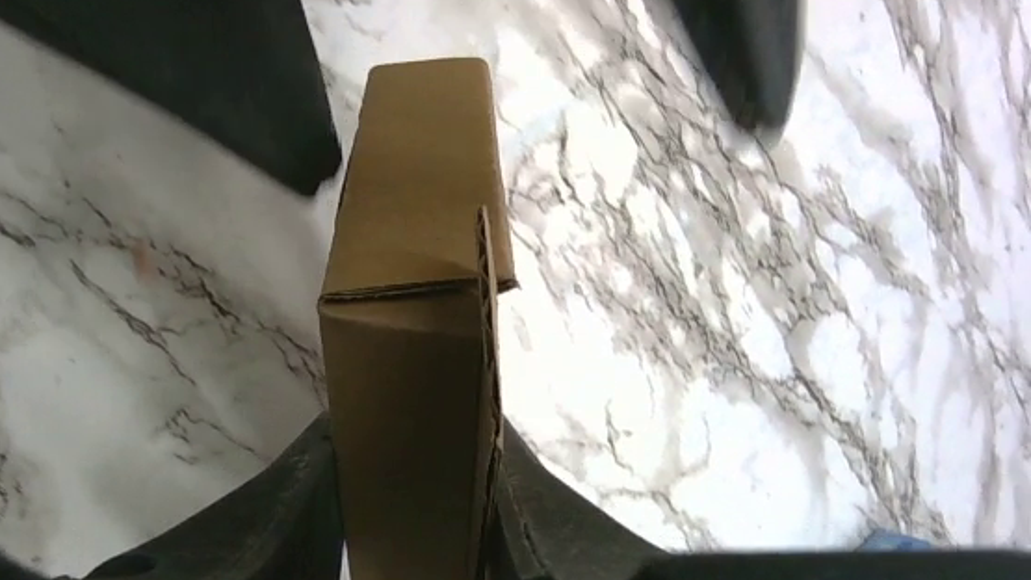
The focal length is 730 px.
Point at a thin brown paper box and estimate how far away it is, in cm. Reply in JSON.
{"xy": [405, 309], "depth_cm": 9.8}
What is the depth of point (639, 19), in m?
0.298
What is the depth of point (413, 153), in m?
0.129
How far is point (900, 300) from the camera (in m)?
0.408
